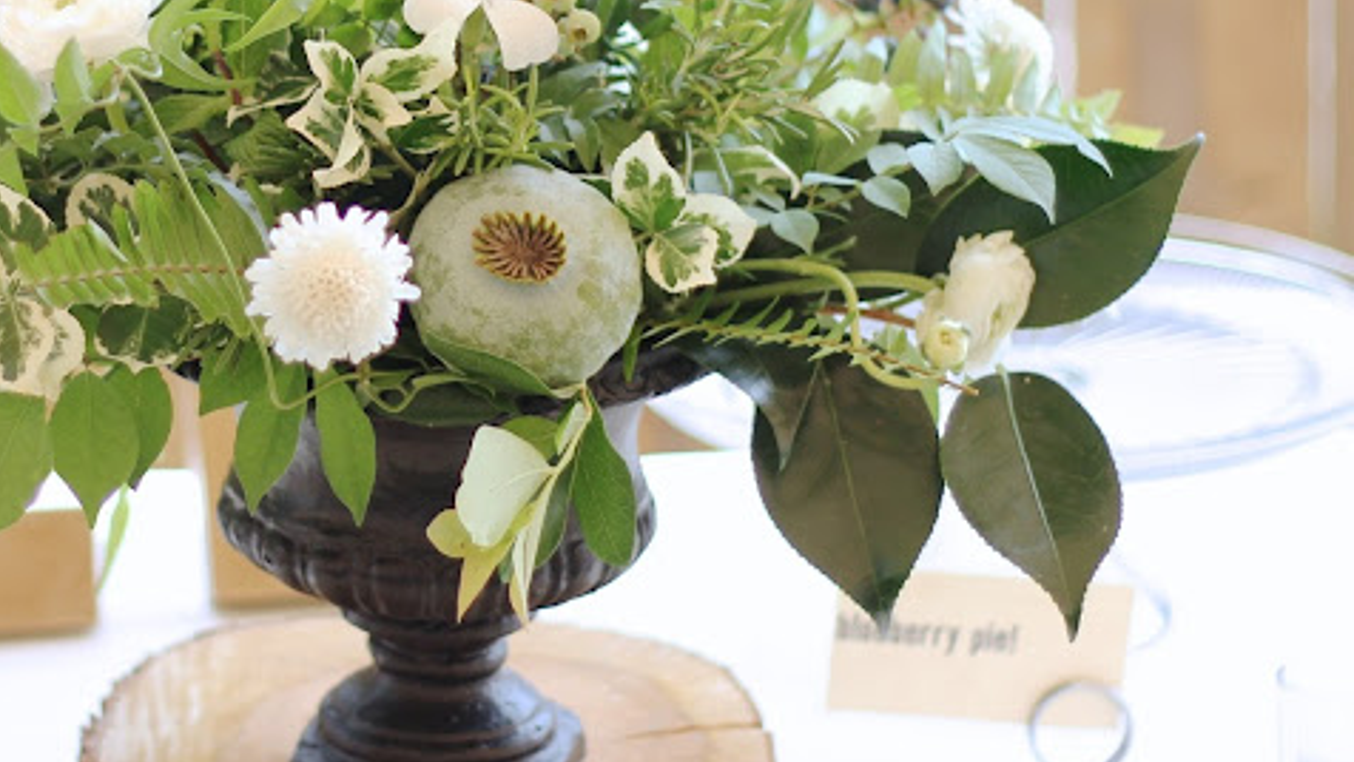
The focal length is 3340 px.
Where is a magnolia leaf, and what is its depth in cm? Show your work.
Position in the image: (1033, 481)
Opposite edges: (985, 376), (1073, 638)
Span in pixels = sqrt((1073 - 985)**2 + (638 - 376)**2) = 276 px
Physical span ~ 9.5 cm
Distance = focal length * physical span / span in pixels = 3340 * 9.5 / 276 = 115.0 cm
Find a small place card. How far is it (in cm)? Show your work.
Position in the image: (979, 649)
Opposite edges: (832, 658), (1125, 644)
Span in pixels = sqrt((1125 - 832)**2 + (658 - 644)**2) = 293 px
Physical span ~ 12.0 cm
Distance = focal length * physical span / span in pixels = 3340 * 12.0 / 293 = 136.8 cm
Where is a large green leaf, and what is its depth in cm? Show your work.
Position in the image: (1082, 226)
Opposite edges: (923, 271), (1181, 189)
Span in pixels = sqrt((1181 - 923)**2 + (271 - 189)**2) = 271 px
Physical span ~ 9.5 cm
Distance = focal length * physical span / span in pixels = 3340 * 9.5 / 271 = 117.1 cm
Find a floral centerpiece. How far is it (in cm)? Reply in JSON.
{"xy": [430, 172], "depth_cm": 111.4}
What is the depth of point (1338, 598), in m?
1.58
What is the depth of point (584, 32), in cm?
115.4
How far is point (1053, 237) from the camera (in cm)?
116.9
